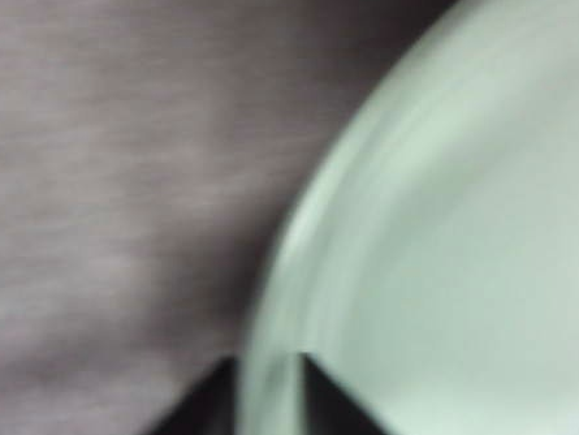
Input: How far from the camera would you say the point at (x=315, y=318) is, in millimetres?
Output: Around 133 millimetres
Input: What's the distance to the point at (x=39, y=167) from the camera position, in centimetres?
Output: Around 11.6 centimetres
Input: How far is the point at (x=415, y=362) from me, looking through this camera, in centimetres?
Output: Around 14.6 centimetres
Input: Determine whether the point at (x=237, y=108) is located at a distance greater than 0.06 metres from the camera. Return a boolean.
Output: True
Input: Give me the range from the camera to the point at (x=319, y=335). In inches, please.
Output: Around 5.3 inches
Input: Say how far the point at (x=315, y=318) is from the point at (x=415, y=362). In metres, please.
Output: Around 0.031 metres
